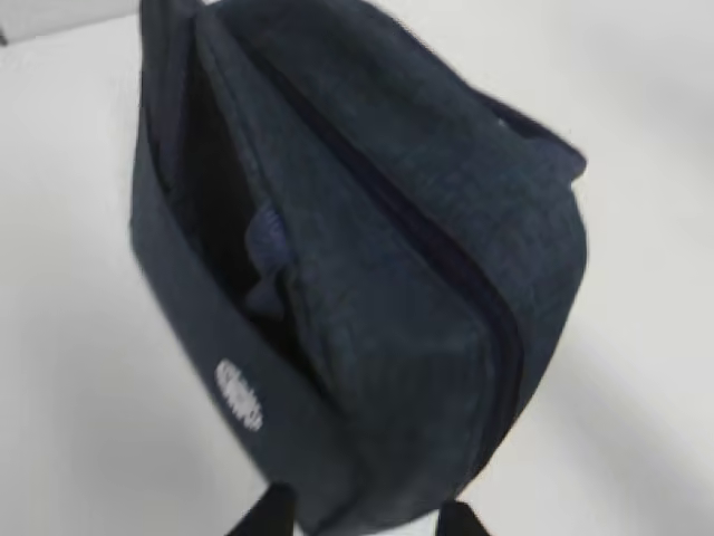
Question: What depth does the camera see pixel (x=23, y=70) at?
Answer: About 41.8 cm.

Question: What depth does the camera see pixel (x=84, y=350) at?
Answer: About 28.3 cm.

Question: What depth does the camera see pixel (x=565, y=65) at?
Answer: About 47.4 cm.

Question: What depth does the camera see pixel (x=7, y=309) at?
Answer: About 29.4 cm.

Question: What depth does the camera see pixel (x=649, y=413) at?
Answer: About 28.6 cm.

